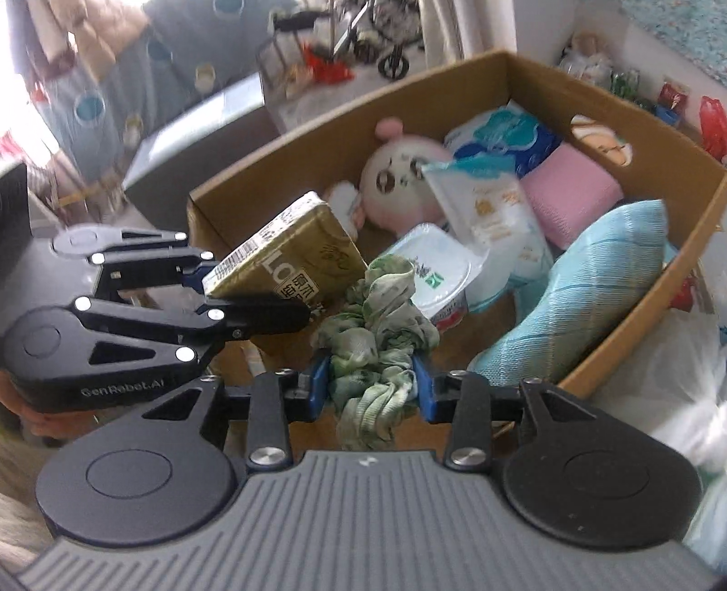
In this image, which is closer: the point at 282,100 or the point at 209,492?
the point at 209,492
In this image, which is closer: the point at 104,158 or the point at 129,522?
the point at 129,522
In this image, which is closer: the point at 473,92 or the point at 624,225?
the point at 624,225
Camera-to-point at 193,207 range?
28.5 cm
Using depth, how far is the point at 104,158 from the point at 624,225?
251.6 cm
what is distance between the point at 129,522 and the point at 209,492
1.6 cm
